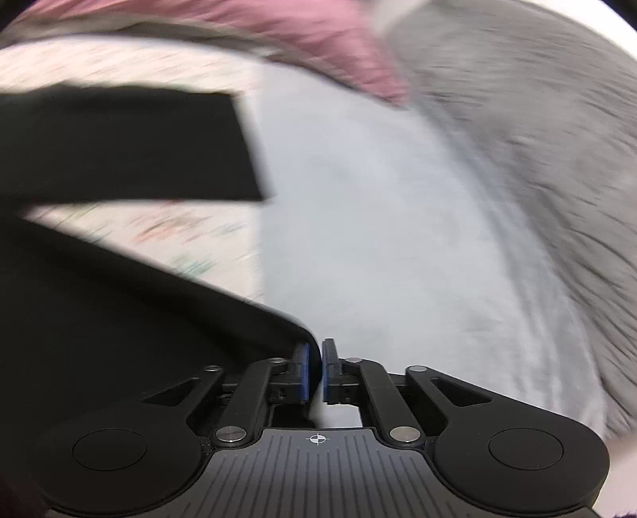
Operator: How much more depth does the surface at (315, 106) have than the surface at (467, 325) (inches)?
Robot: 5.1
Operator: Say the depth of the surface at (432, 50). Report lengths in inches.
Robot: 30.8
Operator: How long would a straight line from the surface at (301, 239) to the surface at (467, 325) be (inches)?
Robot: 8.2
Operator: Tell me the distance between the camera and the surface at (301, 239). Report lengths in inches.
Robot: 10.4
